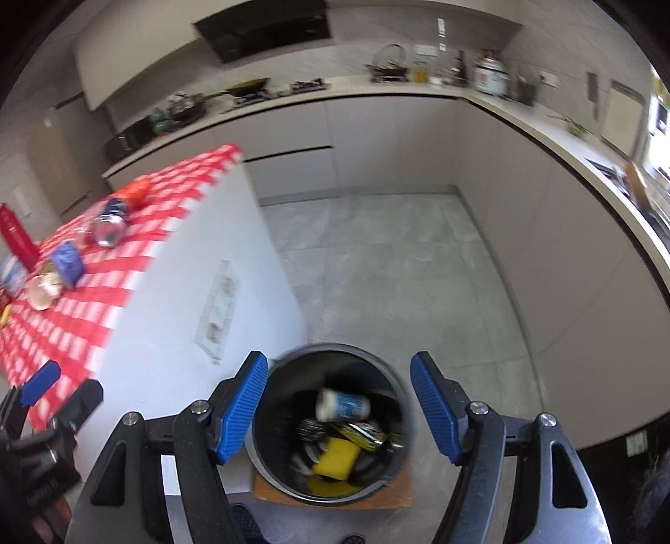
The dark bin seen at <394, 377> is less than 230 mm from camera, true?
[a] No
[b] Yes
a
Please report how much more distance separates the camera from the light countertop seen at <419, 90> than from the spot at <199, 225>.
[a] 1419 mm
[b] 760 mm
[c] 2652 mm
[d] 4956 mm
b
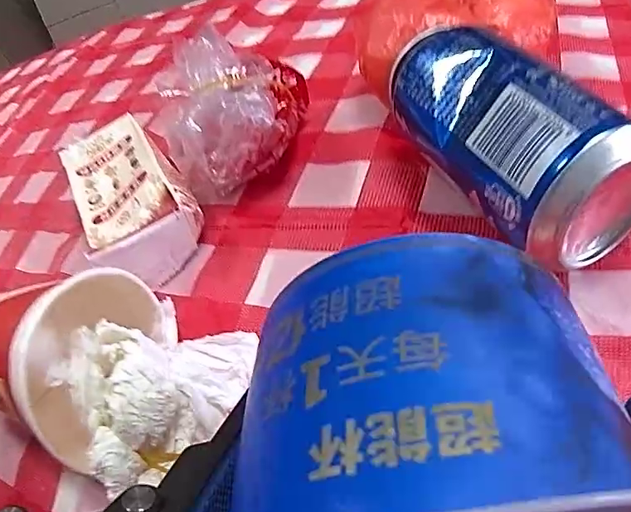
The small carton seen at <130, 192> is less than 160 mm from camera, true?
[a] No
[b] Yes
a
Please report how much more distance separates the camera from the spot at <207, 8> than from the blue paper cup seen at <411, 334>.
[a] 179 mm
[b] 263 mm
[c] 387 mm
c
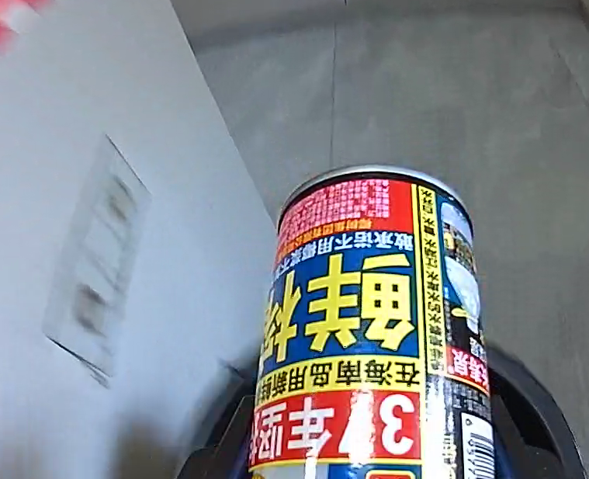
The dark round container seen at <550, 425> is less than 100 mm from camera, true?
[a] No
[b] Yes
a
